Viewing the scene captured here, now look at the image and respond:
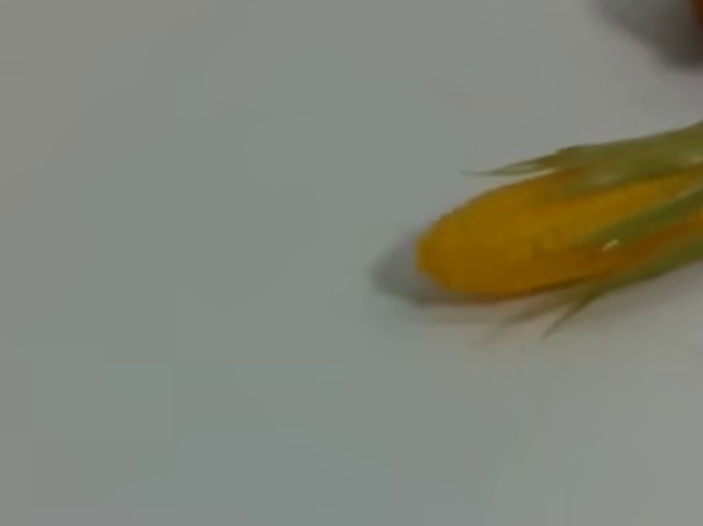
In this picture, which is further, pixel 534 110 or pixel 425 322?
pixel 534 110

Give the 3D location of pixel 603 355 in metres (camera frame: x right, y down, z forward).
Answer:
(0.079, 0.029, 0.425)

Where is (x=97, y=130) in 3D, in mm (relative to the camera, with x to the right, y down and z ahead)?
(-94, -49, 500)

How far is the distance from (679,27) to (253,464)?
261 millimetres

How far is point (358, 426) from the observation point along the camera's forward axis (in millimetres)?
406

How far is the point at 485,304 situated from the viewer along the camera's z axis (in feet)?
1.44

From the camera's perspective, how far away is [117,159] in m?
0.49

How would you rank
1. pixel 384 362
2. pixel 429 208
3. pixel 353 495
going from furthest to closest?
pixel 429 208 > pixel 384 362 > pixel 353 495

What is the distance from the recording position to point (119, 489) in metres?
0.39

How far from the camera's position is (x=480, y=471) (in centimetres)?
39.4

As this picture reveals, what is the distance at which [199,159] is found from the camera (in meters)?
0.49

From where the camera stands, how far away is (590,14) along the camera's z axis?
21.49 inches

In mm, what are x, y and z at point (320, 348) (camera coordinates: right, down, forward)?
(-10, 27, 427)

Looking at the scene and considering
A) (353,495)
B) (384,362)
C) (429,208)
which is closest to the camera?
(353,495)

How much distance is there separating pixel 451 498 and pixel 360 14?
0.764 ft

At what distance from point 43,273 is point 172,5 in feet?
0.49

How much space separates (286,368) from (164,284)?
56 millimetres

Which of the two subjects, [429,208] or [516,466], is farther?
[429,208]

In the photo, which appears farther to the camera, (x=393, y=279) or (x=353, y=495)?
(x=393, y=279)

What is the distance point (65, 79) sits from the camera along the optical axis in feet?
1.71

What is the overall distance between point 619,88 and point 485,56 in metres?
0.05

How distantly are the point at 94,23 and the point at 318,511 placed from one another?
0.814 ft

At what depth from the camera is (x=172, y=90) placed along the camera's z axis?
0.52 meters
